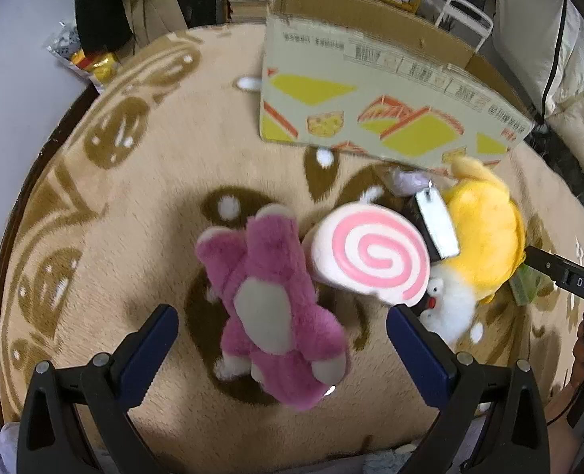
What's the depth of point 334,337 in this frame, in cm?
I'd say 11.0 cm.

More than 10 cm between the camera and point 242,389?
Yes

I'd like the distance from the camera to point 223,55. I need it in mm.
Maybe 241 mm.

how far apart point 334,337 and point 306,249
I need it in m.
Straight line: 0.051 m.

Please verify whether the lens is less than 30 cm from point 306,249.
Yes

